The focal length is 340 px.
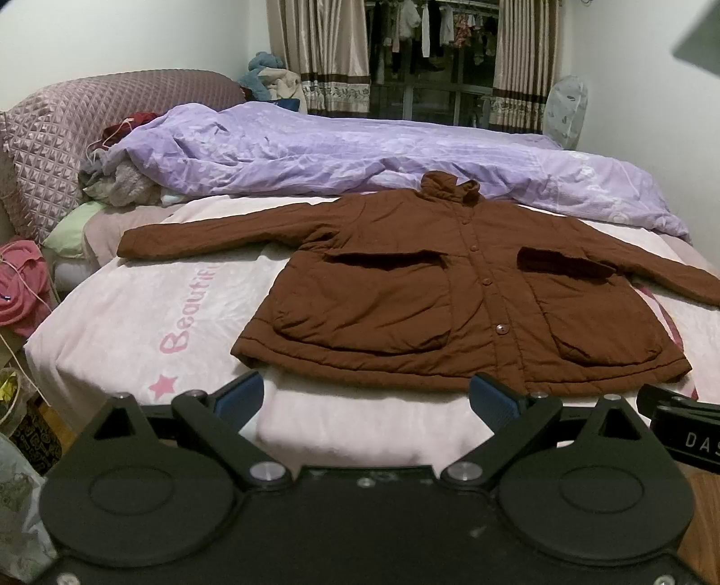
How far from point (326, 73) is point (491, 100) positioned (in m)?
1.41

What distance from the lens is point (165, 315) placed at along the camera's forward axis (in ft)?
1.32

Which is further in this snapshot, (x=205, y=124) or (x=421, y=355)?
(x=205, y=124)

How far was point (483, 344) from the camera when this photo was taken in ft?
1.11

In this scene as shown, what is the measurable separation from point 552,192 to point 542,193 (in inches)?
1.14

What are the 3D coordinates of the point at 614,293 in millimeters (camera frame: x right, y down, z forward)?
(393, 2, 420)

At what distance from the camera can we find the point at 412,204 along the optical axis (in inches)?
26.96

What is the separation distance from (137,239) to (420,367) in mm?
553

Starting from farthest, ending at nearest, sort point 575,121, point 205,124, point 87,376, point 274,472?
1. point 575,121
2. point 205,124
3. point 87,376
4. point 274,472

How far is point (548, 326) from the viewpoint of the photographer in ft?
1.19

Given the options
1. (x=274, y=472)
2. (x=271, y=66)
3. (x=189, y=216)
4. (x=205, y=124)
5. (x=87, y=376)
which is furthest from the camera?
(x=271, y=66)

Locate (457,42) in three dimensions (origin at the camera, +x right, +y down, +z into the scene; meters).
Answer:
(0.907, -2.501, 2.530)

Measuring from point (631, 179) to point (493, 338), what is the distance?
1.05 meters

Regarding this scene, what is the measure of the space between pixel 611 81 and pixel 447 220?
222.2cm

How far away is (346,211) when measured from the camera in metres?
0.64

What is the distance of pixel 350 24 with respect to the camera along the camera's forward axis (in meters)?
2.06

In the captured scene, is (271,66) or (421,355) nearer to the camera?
(421,355)

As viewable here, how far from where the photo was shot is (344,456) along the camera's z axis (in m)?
0.26

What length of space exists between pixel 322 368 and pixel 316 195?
23.31 inches

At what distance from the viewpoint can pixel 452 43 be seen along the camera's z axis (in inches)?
100.77

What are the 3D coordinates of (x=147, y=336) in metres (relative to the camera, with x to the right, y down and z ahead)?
(-0.288, 0.058, 0.363)

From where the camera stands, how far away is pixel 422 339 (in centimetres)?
33.6

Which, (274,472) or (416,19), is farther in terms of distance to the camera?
(416,19)
